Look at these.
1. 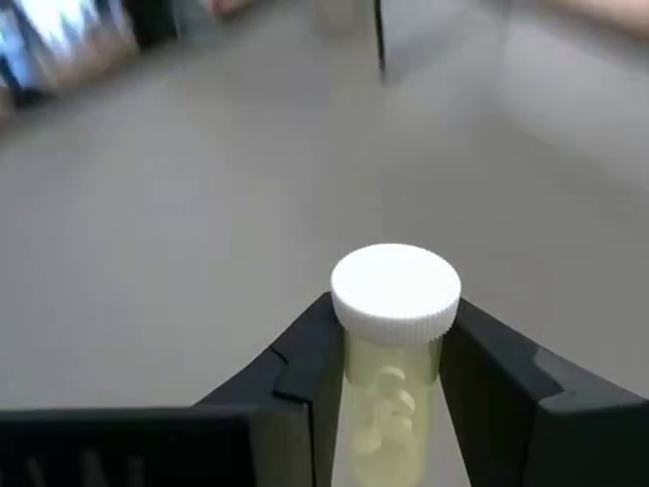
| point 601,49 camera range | 41.6cm |
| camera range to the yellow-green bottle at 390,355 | 8.7cm |
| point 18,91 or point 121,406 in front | Point 121,406 |
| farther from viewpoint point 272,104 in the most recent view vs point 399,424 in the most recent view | Point 272,104 in the most recent view |
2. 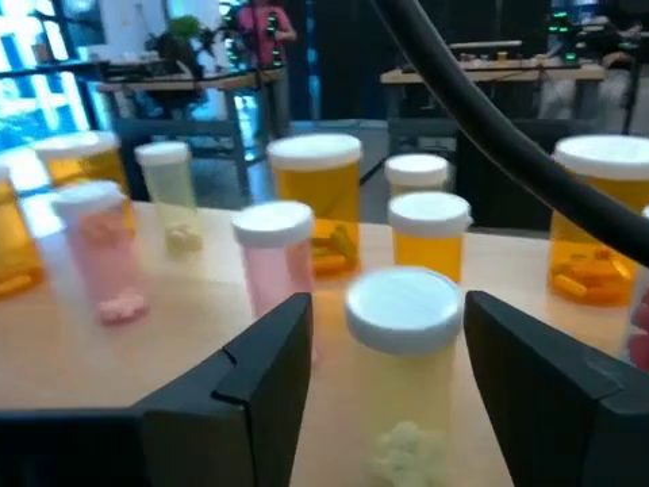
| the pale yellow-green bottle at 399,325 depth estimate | 9.8cm |
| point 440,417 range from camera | 11.7cm |
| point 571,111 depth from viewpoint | 244.4cm |
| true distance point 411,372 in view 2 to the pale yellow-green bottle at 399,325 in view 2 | 1.5cm |
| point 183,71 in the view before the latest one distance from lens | 54.9cm |
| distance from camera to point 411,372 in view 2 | 10.5cm |
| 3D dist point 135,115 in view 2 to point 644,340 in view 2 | 366.4cm |
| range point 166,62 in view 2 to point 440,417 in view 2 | 349.7cm |
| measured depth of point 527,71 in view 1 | 41.9cm |
